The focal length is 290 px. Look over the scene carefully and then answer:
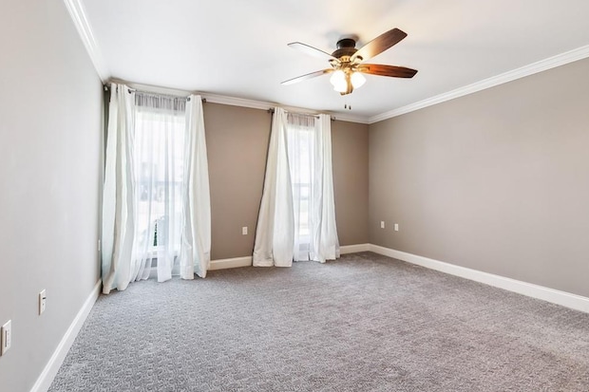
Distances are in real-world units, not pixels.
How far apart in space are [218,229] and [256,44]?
99.7 inches

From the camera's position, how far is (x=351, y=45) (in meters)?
2.50

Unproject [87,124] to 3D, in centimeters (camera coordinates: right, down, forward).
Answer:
(-186, -64, 257)

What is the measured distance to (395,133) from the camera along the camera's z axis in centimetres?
485

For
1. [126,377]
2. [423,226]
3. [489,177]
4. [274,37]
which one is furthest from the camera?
[423,226]

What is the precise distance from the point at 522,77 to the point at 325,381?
145 inches

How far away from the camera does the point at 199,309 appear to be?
2.76 meters

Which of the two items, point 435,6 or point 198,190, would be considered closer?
point 435,6

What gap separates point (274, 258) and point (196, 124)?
2.22 metres

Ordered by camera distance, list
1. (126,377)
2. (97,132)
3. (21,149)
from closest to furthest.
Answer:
(21,149) < (126,377) < (97,132)

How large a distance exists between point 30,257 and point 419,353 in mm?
2427

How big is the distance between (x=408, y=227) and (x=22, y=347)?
450 cm

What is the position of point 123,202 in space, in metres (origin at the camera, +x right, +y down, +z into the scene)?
(-1.98, 0.08, 3.32)

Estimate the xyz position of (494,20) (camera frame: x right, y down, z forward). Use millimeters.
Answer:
(1562, -1374, 2257)

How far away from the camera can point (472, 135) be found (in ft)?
12.2

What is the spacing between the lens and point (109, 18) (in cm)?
221

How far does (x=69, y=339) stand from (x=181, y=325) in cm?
76

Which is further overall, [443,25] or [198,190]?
[198,190]

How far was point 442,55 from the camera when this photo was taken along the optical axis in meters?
2.85

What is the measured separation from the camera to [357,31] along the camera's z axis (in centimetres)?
242

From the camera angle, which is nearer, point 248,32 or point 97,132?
point 248,32

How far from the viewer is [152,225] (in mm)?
3657

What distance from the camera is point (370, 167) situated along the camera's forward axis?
5383 mm
